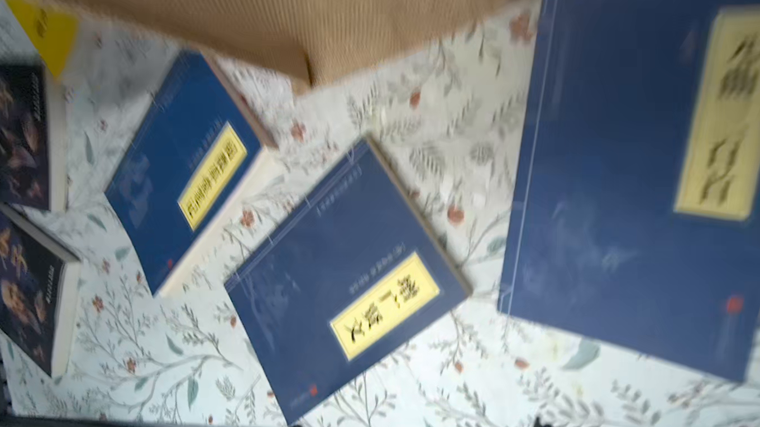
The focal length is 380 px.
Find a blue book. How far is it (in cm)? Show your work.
Pixel: (349, 279)
Edge pixels: (284, 220), (383, 357)
Size in pixels = sqrt((383 - 284)^2 + (357 - 220)^2) = 169 px
True size: about 13.2 cm
Depth = focal length * true size / size in pixels = 380 * 13.2 / 169 = 29.7 cm
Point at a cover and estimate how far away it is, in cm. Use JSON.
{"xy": [18, 274], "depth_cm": 45.1}
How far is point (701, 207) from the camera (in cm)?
20.2
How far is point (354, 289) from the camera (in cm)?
29.0
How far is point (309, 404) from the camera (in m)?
0.310
